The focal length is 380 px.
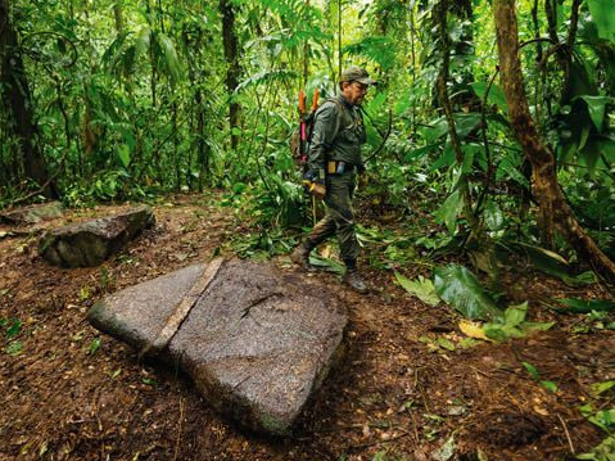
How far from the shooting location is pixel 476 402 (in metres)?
2.52

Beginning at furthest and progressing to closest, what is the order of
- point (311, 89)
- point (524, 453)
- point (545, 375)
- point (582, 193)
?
point (311, 89)
point (582, 193)
point (545, 375)
point (524, 453)

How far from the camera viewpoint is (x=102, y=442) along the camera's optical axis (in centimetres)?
239

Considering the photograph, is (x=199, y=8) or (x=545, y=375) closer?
(x=545, y=375)

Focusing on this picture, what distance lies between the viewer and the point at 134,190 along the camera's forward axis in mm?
6015

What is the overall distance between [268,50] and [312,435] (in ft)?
15.7

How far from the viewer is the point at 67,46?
5.75 m

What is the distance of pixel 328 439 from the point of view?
2.36m

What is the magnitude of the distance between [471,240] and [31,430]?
374 centimetres

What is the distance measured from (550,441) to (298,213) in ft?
10.8

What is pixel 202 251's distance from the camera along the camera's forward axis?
4.43m

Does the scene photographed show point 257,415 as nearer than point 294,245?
Yes

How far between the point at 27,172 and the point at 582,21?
6821 millimetres

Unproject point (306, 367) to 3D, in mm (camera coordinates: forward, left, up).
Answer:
(2516, 23, -893)

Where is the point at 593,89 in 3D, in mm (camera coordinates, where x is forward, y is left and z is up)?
(2645, -1769, 890)

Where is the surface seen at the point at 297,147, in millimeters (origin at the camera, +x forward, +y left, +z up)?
(5065, 163, 1106)

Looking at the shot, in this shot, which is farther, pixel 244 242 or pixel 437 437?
pixel 244 242

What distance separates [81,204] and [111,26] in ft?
22.8

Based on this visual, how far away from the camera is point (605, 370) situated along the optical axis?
2647 mm

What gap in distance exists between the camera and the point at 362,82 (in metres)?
3.75

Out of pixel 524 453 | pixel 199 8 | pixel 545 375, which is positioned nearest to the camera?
pixel 524 453

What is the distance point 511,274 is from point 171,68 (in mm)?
4806

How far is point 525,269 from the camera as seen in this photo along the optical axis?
3348mm
